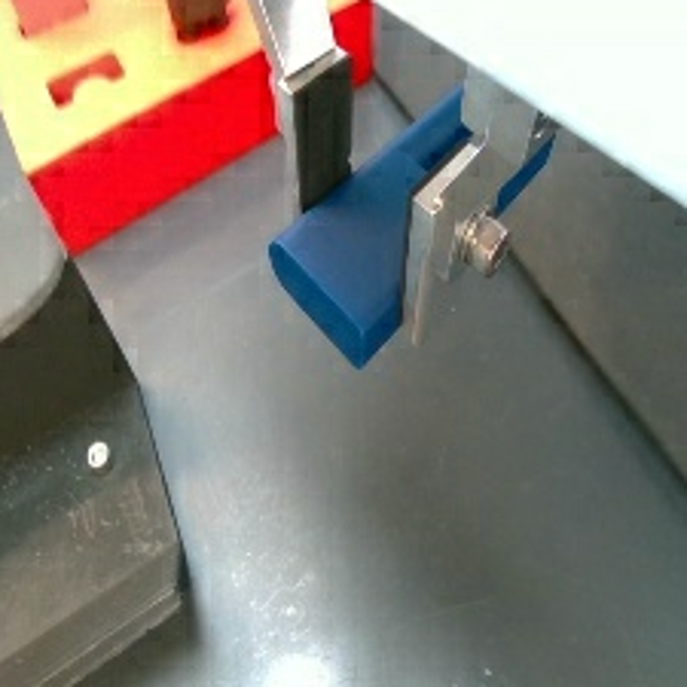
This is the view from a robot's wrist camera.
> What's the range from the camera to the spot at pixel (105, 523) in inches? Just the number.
8.2
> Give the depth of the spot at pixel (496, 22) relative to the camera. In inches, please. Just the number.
2.7
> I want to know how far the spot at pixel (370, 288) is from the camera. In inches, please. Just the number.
5.1
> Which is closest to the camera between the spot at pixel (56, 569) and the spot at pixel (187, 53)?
spot at pixel (56, 569)
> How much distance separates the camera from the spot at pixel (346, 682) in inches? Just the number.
7.3
